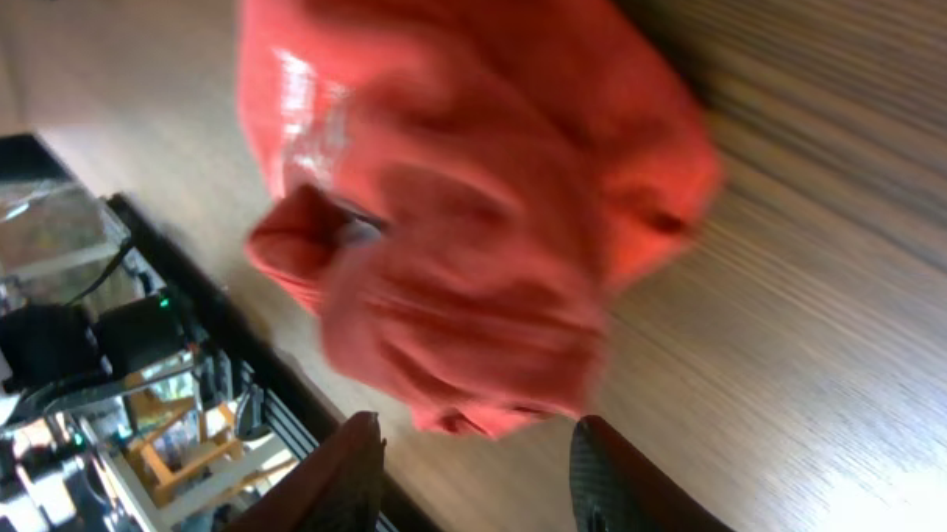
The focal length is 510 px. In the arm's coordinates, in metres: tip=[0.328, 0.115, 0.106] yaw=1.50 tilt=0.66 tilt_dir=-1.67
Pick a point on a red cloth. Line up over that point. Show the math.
Red cloth: at (465, 105)
Where the gripper would land: (652, 274)
Error right in the image ≈ -0.053 m
Error up in the image ≈ 0.049 m
Image right, in the arm's axes = (cos(yaw), sin(yaw)) = (cos(1.50), sin(1.50)) = (0.071, 0.997)
Image up, in the arm's axes = (-sin(yaw), cos(yaw)) = (-0.997, 0.071)
Move = error right × image right + error up × image up = -0.053 × (0.071, 0.997) + 0.049 × (-0.997, 0.071) = (-0.053, -0.049) m
Goal = tip + move = (0.328, 0.115) + (-0.053, -0.049) = (0.275, 0.066) m
Distance to move = √((-0.053)² + (-0.049)²) = 0.072 m
Lined up to begin with (within 0.02 m)? 0.072 ≥ 0.02, so no
